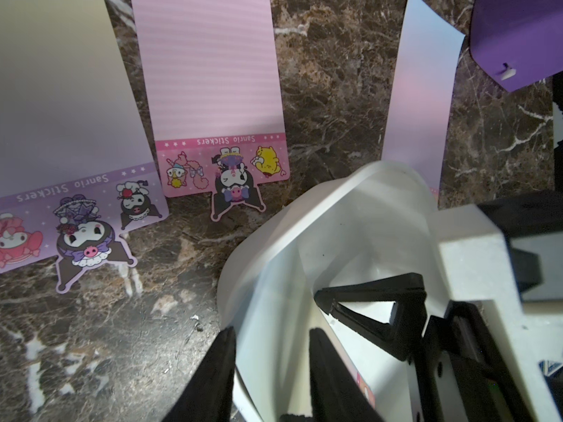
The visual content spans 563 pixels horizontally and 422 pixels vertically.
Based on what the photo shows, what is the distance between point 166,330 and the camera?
0.507 feet

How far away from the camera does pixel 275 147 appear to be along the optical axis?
0.18m

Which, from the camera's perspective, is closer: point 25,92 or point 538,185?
point 25,92

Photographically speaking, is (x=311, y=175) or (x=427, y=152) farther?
(x=427, y=152)

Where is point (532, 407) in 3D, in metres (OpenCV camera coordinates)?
(0.096, 0.070, 0.099)

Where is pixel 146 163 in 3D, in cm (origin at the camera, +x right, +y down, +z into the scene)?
(-8.5, -2.8, 14.2)

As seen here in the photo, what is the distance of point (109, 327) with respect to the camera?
13.9 cm

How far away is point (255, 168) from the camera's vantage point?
0.576ft

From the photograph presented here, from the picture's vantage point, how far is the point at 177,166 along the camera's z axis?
0.15m

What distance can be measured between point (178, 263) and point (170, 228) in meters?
0.02

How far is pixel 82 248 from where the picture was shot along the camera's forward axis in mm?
129

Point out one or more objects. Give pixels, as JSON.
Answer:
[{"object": "storage box", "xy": [319, 193]}]

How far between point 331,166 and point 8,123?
0.21m

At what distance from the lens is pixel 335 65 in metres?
0.20

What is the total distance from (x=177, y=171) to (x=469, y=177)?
33.9cm

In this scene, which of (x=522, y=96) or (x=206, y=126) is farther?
(x=522, y=96)

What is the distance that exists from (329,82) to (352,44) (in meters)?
0.04

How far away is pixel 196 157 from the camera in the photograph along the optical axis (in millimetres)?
156
